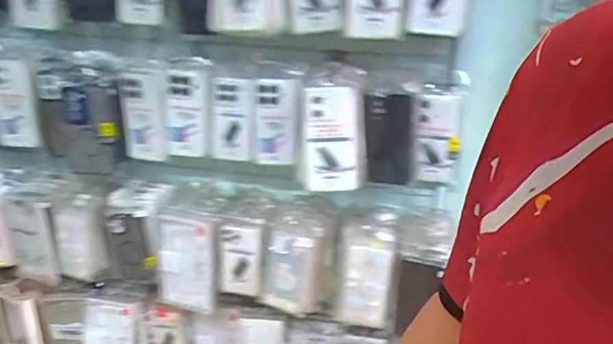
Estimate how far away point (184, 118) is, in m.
0.92
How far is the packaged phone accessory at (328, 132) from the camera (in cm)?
77.1
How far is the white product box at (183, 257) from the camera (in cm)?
96.9
